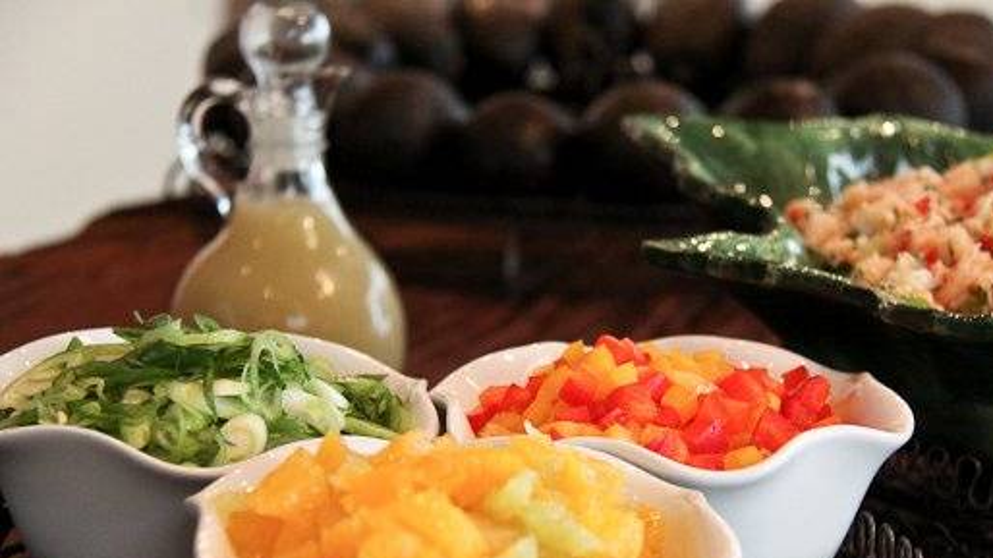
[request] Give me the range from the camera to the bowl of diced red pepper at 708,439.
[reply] 72.2 centimetres
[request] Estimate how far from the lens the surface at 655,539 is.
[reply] 66.8 centimetres
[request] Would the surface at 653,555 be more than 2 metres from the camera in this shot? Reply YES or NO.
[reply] NO
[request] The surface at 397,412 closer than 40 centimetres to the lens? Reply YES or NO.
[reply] NO
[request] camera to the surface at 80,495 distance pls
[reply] 70.3 centimetres
